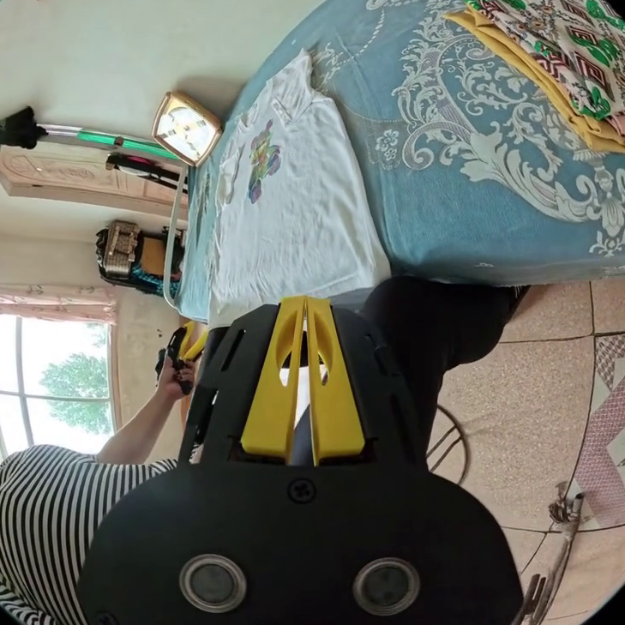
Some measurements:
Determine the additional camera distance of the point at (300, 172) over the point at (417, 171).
Roughly 0.241 m farther from the camera.
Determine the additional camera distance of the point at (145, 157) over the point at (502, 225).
Roughly 1.127 m farther from the camera.
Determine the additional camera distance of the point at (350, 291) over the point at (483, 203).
Roughly 0.209 m farther from the camera.
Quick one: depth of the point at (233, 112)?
Its depth is about 1.062 m.
